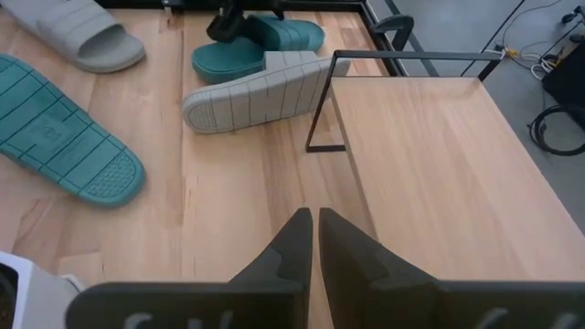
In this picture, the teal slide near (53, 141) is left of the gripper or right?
Left.
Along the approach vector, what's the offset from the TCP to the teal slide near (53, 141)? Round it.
25 cm.
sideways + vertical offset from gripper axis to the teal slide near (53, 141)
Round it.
Left 30 cm, down 4 cm.
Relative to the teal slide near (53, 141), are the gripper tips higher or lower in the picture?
Lower.
